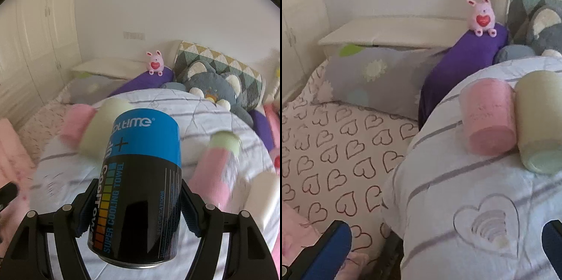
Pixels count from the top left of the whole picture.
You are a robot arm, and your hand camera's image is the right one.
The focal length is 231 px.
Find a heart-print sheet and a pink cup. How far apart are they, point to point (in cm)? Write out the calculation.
Heart-print sheet: at (331, 153), depth ≈ 84.4 cm
Pink cup: at (487, 120), depth ≈ 22.9 cm
Difference across the image ≈ 49.9 cm
Depth difference = 84.4 − 22.9 = 61.5 cm
Straight-line distance = √(difference across the image² + depth difference²) = √(49.9² + 61.5²) = 79.2 cm
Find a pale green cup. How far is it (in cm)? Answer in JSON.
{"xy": [546, 120], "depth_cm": 21.5}
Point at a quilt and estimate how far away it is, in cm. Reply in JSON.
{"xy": [487, 266], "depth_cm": 18.5}
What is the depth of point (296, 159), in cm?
83.4
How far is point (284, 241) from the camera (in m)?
0.438
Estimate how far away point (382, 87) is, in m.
0.926
